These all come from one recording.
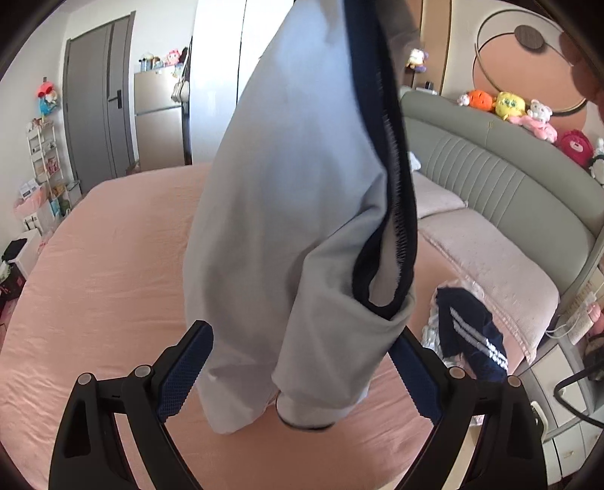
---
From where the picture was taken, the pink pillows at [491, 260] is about 62.0 cm away.
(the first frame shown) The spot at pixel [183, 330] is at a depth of 41.0 cm.
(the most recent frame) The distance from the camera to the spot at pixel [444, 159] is 98.8 cm.
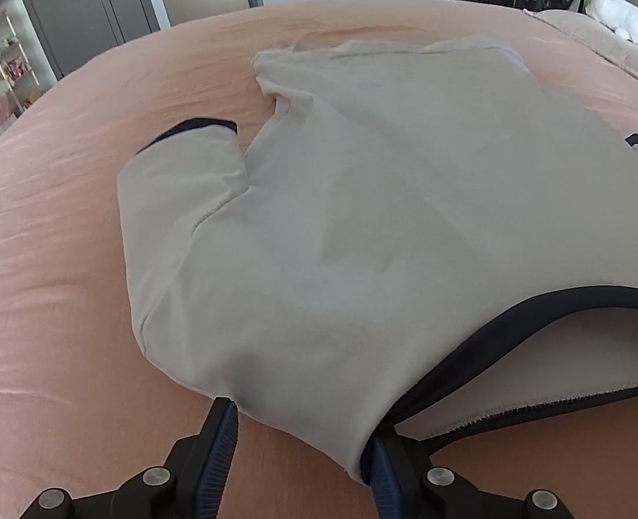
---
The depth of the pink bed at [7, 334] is 16.5 cm.
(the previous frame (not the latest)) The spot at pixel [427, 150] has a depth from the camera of 107.8 cm.
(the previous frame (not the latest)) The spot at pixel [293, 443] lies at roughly 27.7 cm from the camera.
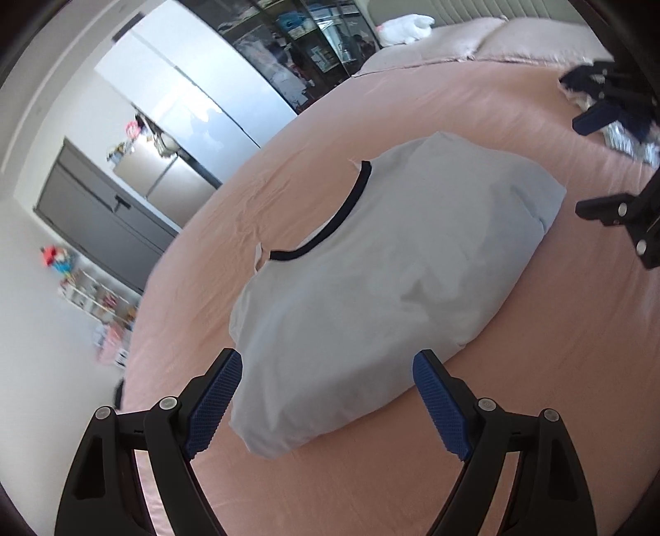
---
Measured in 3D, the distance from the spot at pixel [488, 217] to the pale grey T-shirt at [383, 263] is 10.2 cm.
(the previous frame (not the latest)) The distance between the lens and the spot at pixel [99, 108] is 43.0 cm.
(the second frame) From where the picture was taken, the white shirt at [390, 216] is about 17.2 cm away.
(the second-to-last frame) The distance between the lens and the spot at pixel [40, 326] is 16.5 cm.
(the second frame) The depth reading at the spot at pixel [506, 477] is 10.1 cm.
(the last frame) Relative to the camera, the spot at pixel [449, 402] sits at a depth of 7.5 cm.
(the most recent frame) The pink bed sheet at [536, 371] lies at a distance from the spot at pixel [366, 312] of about 14.2 cm.
